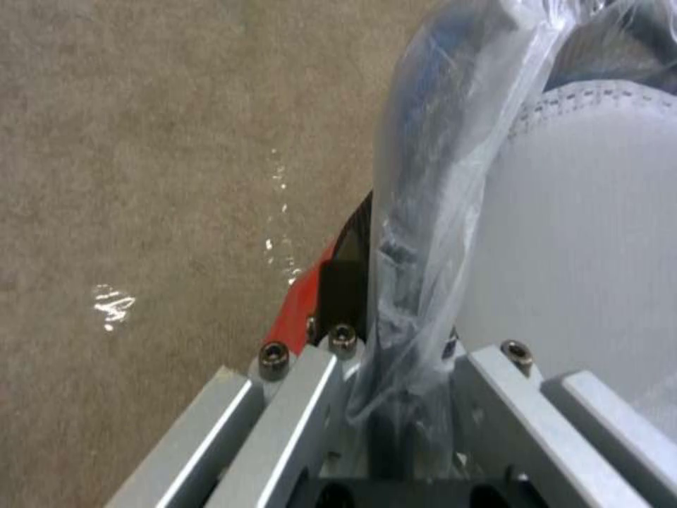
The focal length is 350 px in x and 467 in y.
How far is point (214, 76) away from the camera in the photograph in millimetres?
547

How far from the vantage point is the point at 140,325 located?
376mm

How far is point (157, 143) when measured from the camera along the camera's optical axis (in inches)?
18.59

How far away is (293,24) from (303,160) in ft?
0.829

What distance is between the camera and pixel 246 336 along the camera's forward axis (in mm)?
398

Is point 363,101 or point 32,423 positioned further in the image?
point 363,101

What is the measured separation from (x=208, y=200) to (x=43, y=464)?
263 millimetres

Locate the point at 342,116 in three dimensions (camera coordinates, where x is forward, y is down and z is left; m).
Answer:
(0.580, -0.172, -0.012)

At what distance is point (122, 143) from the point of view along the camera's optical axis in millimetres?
459

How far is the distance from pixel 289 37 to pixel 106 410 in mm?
525

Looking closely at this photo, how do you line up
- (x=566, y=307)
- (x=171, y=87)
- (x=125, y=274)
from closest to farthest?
(x=566, y=307) < (x=125, y=274) < (x=171, y=87)

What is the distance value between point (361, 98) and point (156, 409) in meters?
0.476

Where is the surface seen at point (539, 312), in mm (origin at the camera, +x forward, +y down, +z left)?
(149, 20, -89)

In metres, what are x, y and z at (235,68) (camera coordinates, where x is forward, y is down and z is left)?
(0.565, -0.227, 0.165)

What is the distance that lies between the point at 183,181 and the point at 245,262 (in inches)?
4.83

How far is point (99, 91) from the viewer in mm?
484

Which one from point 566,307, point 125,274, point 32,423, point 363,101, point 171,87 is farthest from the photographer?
point 363,101

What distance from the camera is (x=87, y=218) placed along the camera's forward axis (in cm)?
40.8

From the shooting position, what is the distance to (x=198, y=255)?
0.424 metres

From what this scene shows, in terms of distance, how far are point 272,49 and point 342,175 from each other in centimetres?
23.1

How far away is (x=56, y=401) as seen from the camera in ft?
1.082

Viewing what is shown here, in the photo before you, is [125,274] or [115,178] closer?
[125,274]

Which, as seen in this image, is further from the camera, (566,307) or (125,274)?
(125,274)
